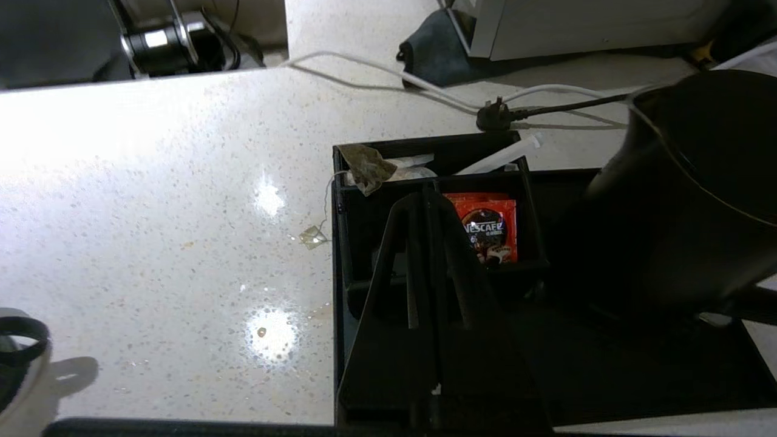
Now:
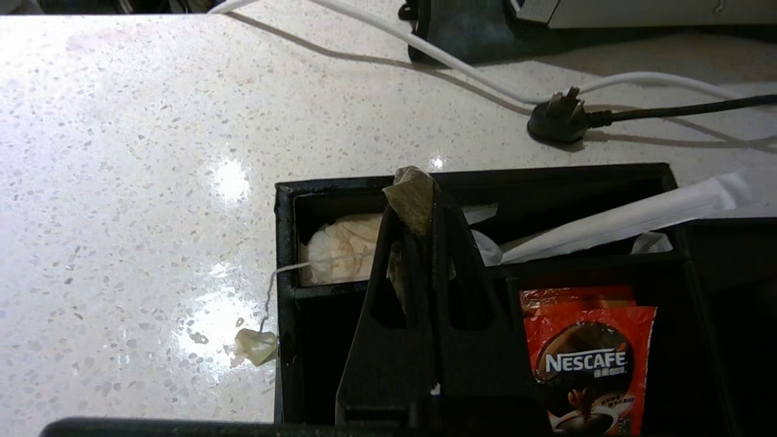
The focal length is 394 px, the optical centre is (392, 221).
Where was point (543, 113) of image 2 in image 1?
[483, 114]
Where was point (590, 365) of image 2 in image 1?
[483, 229]
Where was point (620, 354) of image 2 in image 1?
[499, 224]
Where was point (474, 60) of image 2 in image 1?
[444, 83]
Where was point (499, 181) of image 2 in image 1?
[432, 141]
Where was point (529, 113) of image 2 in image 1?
[476, 114]
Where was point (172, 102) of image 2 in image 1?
[264, 120]
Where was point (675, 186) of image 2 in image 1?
[519, 139]
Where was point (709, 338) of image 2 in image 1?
[532, 208]
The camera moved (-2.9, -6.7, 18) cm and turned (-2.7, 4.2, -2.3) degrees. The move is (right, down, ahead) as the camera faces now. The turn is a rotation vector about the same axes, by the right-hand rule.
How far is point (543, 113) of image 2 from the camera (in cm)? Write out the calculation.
Same point in image 1: (483, 114)
Lens distortion: small
Without the rotation = (483, 114) rotated by (2.7, -4.2, 2.3) degrees = (459, 99)
Parallax in x = 459 − 543 = -84 px
Pixels from centre = 459 − 392 = 67 px
Depth = (focal length × move right − pixels from centre × move ahead) ÷ parallax = (394 × (-2.9) − 67 × 18) ÷ (-84) = (-1142.6 − 1206) ÷ (-84) = -2348.6 ÷ (-84) = 28.0 cm
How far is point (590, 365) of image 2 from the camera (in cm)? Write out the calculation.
Same point in image 1: (483, 229)
Lens distortion: small
Without the rotation = (483, 229) rotated by (2.7, -4.2, 2.3) degrees = (453, 213)
Parallax in y = 213 − 365 = -152 px
Pixels from centre = 213 − 221 = -8 px
Depth = (focal length × move down − pixels from centre × move ahead) ÷ parallax = (394 × (-6.7) − (-8) × 18) ÷ (-152) = (-2639.8 − (-144)) ÷ (-152) = -2495.8 ÷ (-152) = 16.4 cm
